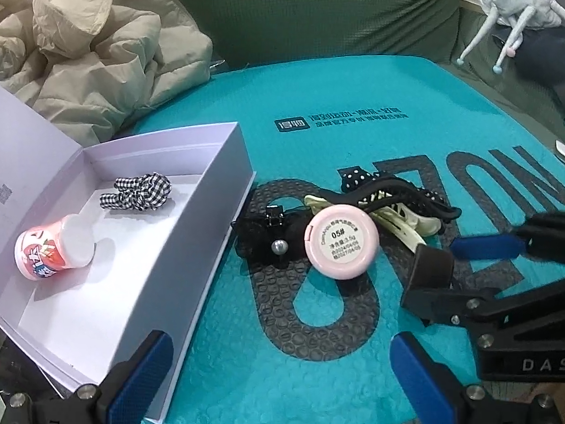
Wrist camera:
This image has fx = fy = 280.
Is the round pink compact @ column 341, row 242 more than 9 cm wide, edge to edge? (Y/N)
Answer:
N
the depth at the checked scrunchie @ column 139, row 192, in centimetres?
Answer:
Approximately 23 cm
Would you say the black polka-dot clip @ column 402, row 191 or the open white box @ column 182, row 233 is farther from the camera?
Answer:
The black polka-dot clip
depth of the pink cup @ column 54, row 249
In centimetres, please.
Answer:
Approximately 19 cm
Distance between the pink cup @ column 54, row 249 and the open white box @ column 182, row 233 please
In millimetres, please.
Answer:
Approximately 144 mm
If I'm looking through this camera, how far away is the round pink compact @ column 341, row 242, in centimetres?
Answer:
Approximately 18 cm
